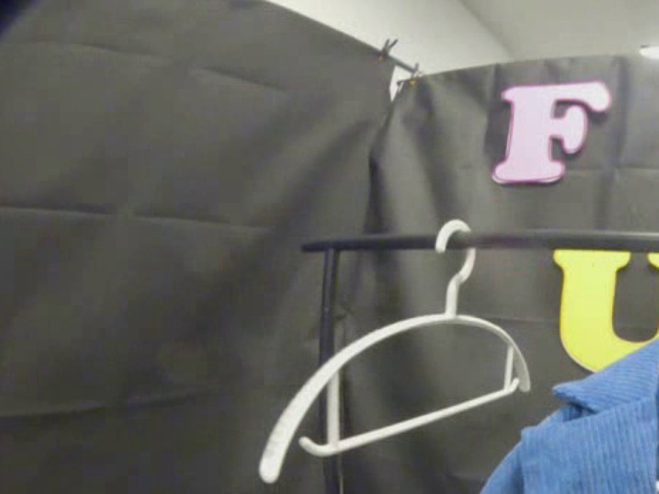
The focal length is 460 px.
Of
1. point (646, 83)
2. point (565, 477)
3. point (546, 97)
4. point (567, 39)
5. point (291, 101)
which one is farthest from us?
point (567, 39)

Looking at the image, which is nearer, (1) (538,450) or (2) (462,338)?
(1) (538,450)

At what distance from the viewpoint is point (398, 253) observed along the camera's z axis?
108.6 centimetres

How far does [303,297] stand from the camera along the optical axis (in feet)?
3.504

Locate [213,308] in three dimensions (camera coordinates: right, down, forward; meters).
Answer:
(-0.256, 0.129, 0.951)

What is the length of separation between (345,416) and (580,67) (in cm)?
115.4

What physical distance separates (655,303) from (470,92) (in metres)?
0.803

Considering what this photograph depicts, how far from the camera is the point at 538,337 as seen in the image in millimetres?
830

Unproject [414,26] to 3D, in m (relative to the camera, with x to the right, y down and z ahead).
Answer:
(0.254, -1.250, 2.030)

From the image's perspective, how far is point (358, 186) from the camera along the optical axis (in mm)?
1210

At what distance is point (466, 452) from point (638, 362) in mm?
767

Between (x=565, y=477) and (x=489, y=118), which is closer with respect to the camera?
(x=565, y=477)

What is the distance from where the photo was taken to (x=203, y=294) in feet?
3.101

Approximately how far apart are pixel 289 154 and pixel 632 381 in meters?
1.035

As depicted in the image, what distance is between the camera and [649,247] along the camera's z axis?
0.867ft

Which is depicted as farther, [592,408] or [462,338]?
[462,338]

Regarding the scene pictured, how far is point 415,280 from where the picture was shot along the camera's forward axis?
3.397ft

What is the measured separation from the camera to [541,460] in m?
0.183

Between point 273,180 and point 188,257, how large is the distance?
288 mm

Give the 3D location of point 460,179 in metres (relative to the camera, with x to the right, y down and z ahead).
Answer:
(0.308, -0.190, 1.072)

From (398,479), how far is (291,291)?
54.1cm

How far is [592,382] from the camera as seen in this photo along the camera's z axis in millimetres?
198

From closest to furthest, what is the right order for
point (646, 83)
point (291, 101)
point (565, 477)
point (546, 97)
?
1. point (565, 477)
2. point (646, 83)
3. point (546, 97)
4. point (291, 101)
